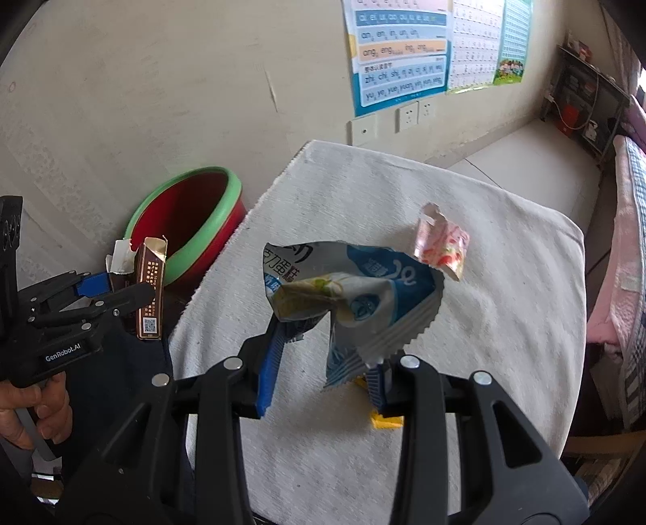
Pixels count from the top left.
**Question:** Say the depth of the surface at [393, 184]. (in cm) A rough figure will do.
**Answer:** 35 centimeters.

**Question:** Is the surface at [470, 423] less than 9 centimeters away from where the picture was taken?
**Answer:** Yes.

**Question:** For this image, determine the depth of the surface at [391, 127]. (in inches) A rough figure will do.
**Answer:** 25 inches.

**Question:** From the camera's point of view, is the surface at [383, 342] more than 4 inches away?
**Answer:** No.

